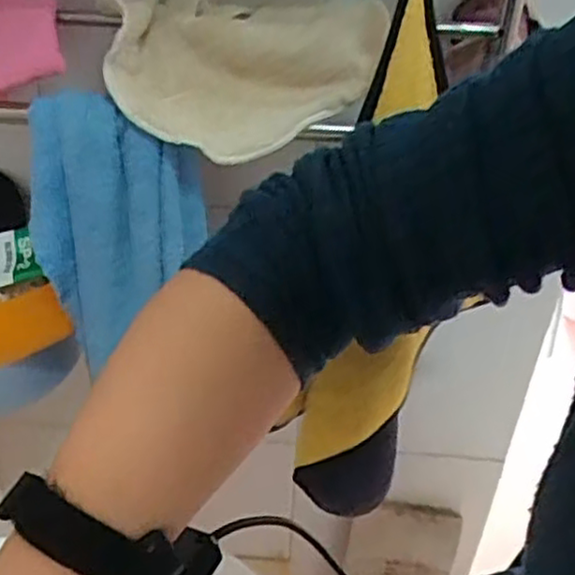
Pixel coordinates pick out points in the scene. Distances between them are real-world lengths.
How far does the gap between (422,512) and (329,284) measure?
2.367ft

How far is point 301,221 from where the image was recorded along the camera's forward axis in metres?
0.308

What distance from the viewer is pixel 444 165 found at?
0.919 feet

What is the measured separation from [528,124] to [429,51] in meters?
0.211

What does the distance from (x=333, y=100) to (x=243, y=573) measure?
33.9 centimetres

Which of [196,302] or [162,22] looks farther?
[162,22]

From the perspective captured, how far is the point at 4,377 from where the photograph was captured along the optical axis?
636mm

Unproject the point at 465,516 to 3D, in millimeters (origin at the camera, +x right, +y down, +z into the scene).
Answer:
(228, 295, 945)

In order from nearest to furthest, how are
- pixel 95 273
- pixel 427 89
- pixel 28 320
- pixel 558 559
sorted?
1. pixel 558 559
2. pixel 427 89
3. pixel 95 273
4. pixel 28 320

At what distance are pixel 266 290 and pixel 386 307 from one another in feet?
0.167

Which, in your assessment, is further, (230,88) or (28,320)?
(28,320)

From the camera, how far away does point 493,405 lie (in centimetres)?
84.2

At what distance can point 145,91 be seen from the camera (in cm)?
48.7

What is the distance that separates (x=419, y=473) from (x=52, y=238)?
0.569m

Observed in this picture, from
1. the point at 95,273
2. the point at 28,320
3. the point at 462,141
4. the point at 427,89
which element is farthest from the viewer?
the point at 28,320

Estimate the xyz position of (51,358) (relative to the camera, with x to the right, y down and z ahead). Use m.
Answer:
(-0.214, 0.064, 0.641)

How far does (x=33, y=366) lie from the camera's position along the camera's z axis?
0.640m

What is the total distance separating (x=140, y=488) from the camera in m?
0.283

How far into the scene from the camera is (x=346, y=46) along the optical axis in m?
0.509

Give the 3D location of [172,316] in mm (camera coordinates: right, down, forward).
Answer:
(-49, 12, 303)

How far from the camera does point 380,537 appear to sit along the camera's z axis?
952 millimetres

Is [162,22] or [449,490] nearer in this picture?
[162,22]

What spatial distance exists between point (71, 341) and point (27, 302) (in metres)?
0.052
